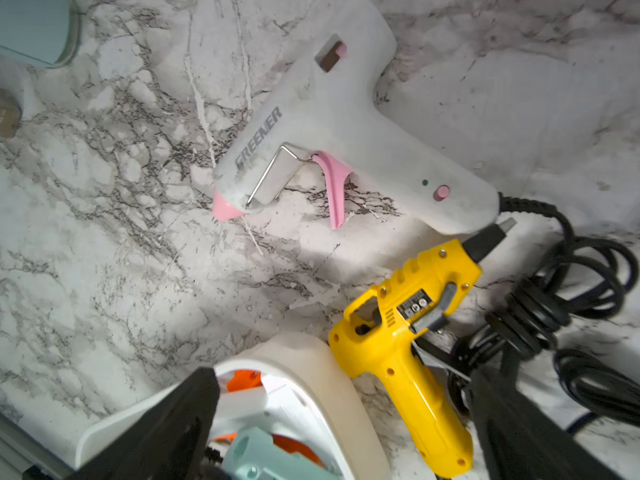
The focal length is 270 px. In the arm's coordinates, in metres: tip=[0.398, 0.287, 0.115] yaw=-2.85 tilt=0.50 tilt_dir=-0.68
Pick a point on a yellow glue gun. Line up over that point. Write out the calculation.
Yellow glue gun: pixel (401, 345)
Going straight down, the gripper lands at: (379, 315)
Gap right in the image: about 0.014 m
Gap up in the image: about -0.016 m
Image right, in the arm's axes = (cos(yaw), sin(yaw)) = (cos(-2.85), sin(-2.85)) = (-0.958, -0.287)
Image up, in the arm's axes = (-sin(yaw), cos(yaw)) = (0.287, -0.958)
Move = gap right * image right + gap up * image up = 0.014 * (-0.958, -0.287) + (-0.016) * (0.287, -0.958) = (-0.018, 0.011) m
New position = tip + move = (0.398, 0.287) + (-0.018, 0.011) = (0.380, 0.298) m
Distance to move = sqrt((-0.018)^2 + 0.011^2) = 0.021 m
Lined up before the move (within 0.02 m)? 0.021 >= 0.02, so no
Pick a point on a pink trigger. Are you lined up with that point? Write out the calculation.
Pink trigger: pixel (335, 181)
Going straight down, the gripper lands at: (379, 315)
Gap right in the image: about -0.033 m
Gap up in the image: about 0.079 m
Image right, in the arm's axes = (cos(yaw), sin(yaw)) = (cos(-2.85), sin(-2.85)) = (-0.958, -0.287)
Image up, in the arm's axes = (-sin(yaw), cos(yaw)) = (0.287, -0.958)
Move = gap right * image right + gap up * image up = -0.033 * (-0.958, -0.287) + 0.079 * (0.287, -0.958) = (0.054, -0.066) m
New position = tip + move = (0.398, 0.287) + (0.054, -0.066) = (0.452, 0.221) m
Distance to move = sqrt(0.054^2 + (-0.066)^2) = 0.085 m
Lined up (within 0.02 m)? 0.085 >= 0.02, so no
